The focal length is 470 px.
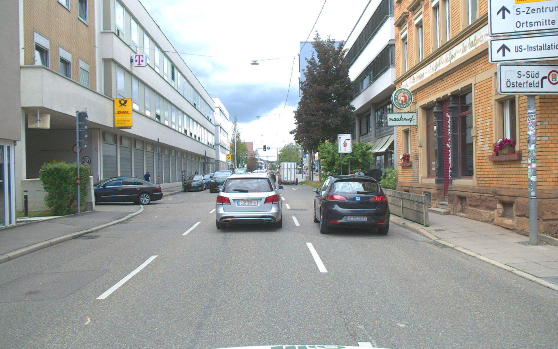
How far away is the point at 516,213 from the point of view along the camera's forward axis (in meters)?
11.1

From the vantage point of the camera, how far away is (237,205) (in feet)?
46.3

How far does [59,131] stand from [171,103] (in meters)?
18.1

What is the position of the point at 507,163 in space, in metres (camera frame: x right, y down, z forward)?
(5.55, -0.19, 11.63)

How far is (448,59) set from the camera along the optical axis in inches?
602

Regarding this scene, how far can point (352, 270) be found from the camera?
7428 millimetres

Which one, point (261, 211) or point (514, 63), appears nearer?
point (514, 63)

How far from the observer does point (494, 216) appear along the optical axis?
12184 mm

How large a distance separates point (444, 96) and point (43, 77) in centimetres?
1567

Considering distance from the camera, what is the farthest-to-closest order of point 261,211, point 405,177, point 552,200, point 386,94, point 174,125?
point 174,125 → point 386,94 → point 405,177 → point 261,211 → point 552,200

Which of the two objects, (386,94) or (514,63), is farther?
(386,94)

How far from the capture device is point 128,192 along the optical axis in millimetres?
24178

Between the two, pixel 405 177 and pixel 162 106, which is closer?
pixel 405 177

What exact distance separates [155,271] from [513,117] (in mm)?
9460

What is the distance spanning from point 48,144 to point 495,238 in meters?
25.8

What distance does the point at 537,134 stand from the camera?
9.90 m

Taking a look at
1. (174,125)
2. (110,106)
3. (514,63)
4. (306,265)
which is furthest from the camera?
(174,125)

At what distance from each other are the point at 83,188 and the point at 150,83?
20291 millimetres

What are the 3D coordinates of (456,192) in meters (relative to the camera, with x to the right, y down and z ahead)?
(5.40, 0.62, 14.66)

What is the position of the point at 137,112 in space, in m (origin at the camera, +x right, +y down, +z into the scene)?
(-10.27, -3.92, 32.92)

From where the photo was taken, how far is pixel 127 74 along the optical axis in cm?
3139

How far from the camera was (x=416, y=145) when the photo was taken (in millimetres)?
18628

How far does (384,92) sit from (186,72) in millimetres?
25976
